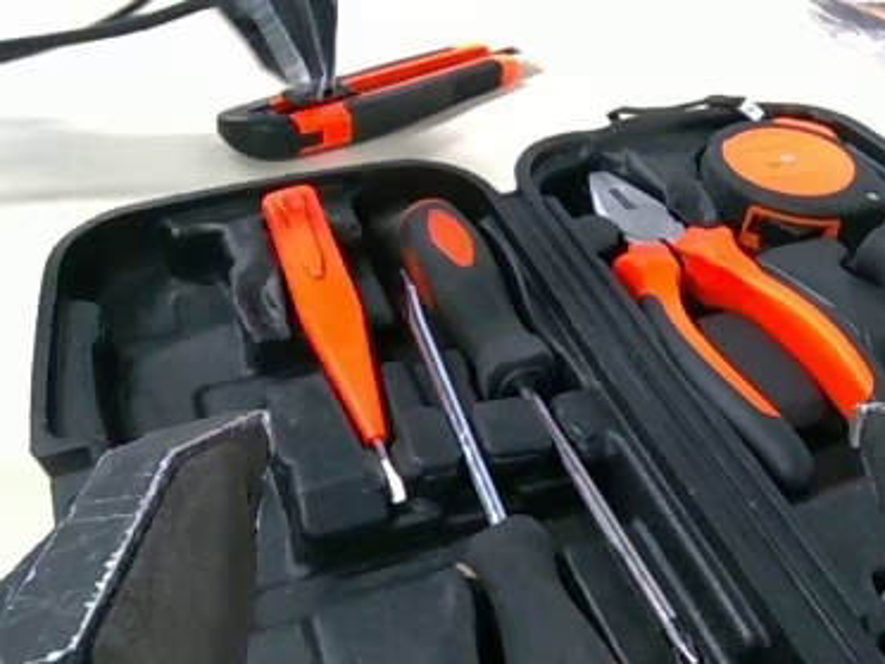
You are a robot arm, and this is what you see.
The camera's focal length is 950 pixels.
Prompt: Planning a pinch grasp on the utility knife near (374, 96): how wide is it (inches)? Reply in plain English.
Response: The estimated width of the utility knife near (374, 96) is 1.1 inches.

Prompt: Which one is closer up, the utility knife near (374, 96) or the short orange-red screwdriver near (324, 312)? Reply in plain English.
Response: Looking at the utility knife near (374, 96) and the short orange-red screwdriver near (324, 312), the camera sits closer to the short orange-red screwdriver.

